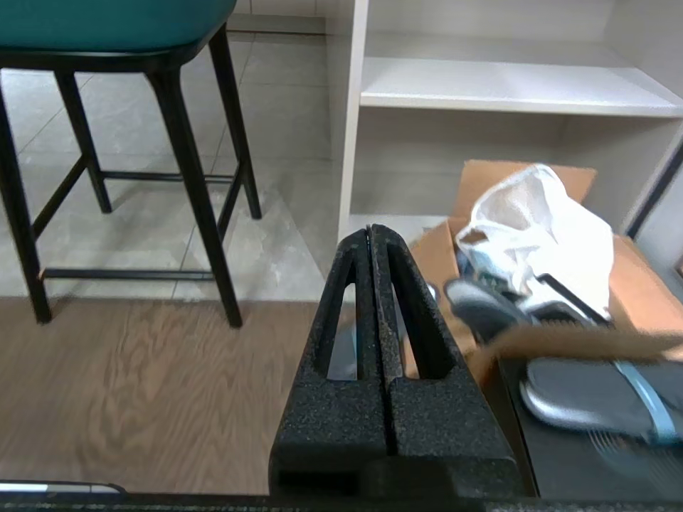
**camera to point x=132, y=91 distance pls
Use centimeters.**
Its depth is about 178.5 cm.

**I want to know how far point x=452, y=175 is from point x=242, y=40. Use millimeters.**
It comes to 1544 mm.

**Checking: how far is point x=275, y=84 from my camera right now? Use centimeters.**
Its depth is about 190.2 cm.

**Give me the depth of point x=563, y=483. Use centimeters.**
It's 51.4 cm away.

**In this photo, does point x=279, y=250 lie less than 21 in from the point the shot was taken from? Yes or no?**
No

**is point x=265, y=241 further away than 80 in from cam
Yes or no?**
No

